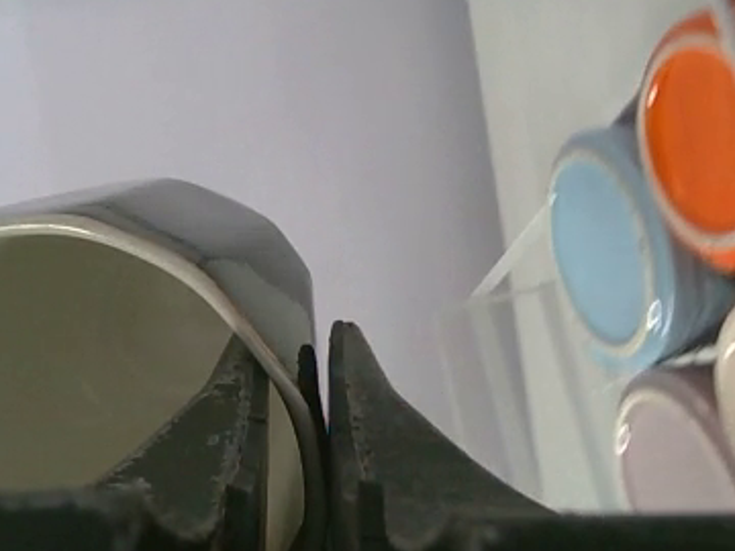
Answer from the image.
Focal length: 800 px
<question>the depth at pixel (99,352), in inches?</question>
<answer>5.9</answer>
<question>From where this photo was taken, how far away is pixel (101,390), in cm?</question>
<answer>15.2</answer>
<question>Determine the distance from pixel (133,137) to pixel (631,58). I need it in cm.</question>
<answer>49.5</answer>
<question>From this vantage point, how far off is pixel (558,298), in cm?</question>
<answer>72.5</answer>
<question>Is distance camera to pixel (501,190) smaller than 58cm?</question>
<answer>no</answer>
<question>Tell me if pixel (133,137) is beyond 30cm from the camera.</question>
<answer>yes</answer>
